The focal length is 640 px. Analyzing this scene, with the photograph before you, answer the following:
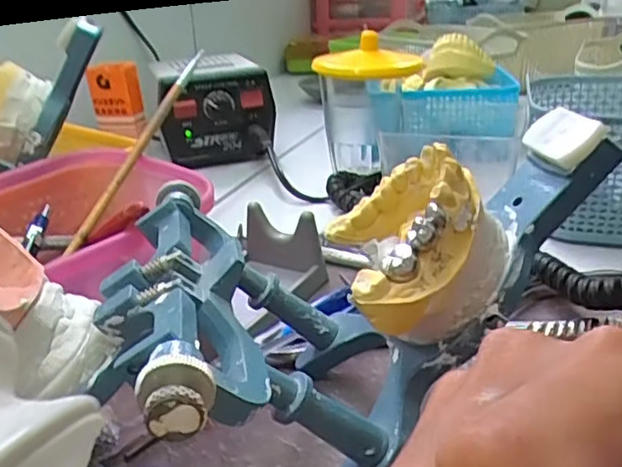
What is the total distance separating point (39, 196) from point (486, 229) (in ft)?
0.91

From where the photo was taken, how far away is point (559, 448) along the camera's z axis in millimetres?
95

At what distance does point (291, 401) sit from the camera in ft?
0.63

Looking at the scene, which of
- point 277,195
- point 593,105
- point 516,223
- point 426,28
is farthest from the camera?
point 426,28

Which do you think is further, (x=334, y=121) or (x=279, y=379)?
(x=334, y=121)

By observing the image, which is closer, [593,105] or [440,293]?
[440,293]

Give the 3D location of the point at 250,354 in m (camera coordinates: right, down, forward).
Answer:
(-0.018, 0.036, 0.188)

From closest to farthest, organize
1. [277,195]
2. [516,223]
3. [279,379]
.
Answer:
[279,379] < [516,223] < [277,195]

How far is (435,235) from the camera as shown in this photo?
7.78 inches

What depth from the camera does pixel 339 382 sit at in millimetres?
279

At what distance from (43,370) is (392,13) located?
0.95m

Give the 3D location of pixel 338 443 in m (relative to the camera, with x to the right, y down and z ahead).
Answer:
(0.009, 0.067, 0.203)

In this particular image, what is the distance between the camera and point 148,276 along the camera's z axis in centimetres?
21.9

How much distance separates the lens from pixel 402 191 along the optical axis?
232 mm

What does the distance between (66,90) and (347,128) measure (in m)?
0.22

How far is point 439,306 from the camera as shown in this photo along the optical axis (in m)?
0.20

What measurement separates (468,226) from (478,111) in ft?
1.12

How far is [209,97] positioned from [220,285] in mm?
379

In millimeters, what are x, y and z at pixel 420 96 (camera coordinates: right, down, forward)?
(93, -117, 540)

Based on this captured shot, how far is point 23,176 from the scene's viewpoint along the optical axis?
0.38 metres

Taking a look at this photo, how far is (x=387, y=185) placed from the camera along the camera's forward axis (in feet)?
0.76

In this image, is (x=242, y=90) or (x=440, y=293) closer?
(x=440, y=293)

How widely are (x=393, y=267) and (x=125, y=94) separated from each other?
0.40 metres
